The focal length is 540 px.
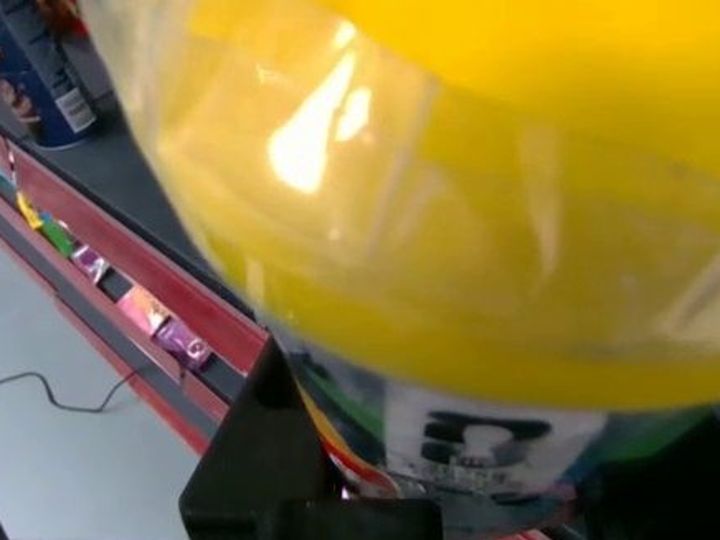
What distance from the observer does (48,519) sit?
1264 mm

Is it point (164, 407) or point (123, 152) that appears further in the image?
point (164, 407)

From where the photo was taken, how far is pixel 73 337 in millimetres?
1538

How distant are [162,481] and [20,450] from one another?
402 mm

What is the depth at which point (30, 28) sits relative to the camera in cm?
45.3

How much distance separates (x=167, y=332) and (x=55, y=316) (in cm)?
91.9

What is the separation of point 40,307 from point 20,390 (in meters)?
0.25

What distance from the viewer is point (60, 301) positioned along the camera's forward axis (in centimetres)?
154.2

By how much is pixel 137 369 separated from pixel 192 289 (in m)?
1.02

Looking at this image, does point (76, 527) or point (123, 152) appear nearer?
point (123, 152)

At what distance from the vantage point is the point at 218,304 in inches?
14.45

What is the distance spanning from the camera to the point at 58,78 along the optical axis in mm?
481

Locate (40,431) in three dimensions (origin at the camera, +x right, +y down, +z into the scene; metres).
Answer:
(-0.780, 0.397, 1.396)

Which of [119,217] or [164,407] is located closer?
[119,217]

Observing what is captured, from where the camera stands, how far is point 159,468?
1271 millimetres

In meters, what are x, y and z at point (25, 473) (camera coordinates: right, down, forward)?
(-0.782, 0.477, 1.340)

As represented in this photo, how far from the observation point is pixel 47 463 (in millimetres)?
1345

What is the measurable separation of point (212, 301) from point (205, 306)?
10 mm

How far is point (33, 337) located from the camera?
156.9cm

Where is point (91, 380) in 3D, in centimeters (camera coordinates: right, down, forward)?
(-68.4, 28.3, 144.6)

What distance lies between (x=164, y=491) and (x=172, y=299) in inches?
39.47
